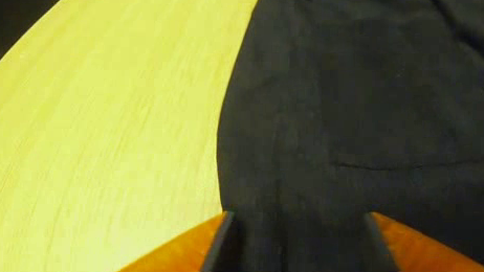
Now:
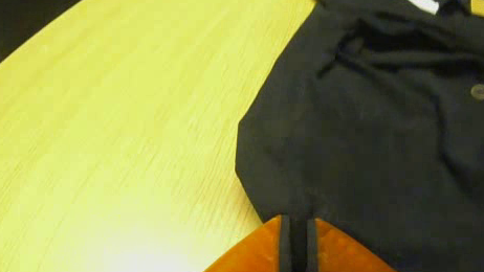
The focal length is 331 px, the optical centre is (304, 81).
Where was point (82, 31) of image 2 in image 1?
[55, 29]
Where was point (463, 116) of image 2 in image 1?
[462, 0]
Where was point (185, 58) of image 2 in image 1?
[163, 19]
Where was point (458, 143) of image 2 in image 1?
[469, 22]
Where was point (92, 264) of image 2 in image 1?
[101, 241]
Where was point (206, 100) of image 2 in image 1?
[194, 46]
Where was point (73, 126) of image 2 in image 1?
[61, 105]
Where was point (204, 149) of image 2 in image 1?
[203, 86]
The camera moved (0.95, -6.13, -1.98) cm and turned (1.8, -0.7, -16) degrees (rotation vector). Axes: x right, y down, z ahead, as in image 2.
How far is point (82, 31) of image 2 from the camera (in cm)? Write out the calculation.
Same point in image 1: (55, 29)
Lens distortion: too large to triangulate
Depth ≈ 29.7 cm
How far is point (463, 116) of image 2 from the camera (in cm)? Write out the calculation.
Same point in image 1: (462, 0)
Lens distortion: too large to triangulate
Depth ≈ 25.8 cm
